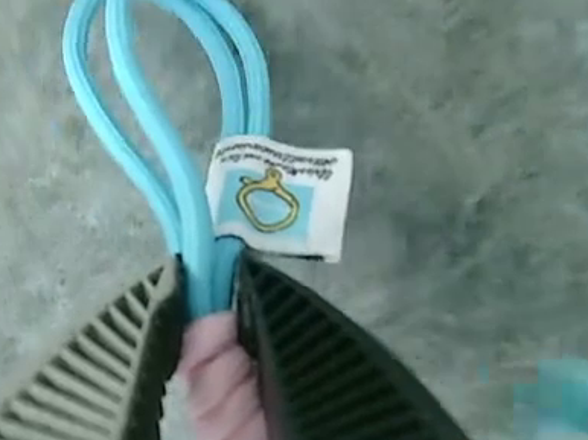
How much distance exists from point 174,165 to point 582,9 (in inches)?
4.09

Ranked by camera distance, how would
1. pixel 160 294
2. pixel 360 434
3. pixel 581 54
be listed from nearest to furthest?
pixel 360 434 < pixel 160 294 < pixel 581 54

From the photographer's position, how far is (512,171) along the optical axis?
0.549ft

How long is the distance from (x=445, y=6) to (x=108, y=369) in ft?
0.380

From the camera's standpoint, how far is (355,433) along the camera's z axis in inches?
3.46

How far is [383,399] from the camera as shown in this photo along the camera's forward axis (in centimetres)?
9.3

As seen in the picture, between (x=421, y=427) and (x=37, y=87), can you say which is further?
(x=37, y=87)

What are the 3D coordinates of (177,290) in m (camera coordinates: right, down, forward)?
(-0.020, 0.012, 0.121)

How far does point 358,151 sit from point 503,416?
7.4cm

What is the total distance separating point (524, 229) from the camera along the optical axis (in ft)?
0.552

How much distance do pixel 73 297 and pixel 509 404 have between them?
111 millimetres

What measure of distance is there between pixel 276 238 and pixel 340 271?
0.122ft

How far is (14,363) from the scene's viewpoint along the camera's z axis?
17.6 centimetres

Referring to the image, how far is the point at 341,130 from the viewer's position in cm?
16.8

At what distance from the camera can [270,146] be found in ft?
0.461

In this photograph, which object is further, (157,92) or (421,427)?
(157,92)

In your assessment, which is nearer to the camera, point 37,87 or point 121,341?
point 121,341

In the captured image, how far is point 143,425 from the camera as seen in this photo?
9.3cm

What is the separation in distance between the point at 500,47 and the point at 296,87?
49 mm

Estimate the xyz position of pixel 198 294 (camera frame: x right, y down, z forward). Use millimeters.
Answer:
(-18, 14, 129)

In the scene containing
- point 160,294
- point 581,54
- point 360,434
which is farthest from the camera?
point 581,54

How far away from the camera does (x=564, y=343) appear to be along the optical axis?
0.560ft

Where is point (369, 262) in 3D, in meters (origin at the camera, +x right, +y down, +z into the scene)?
(0.018, 0.010, 0.170)
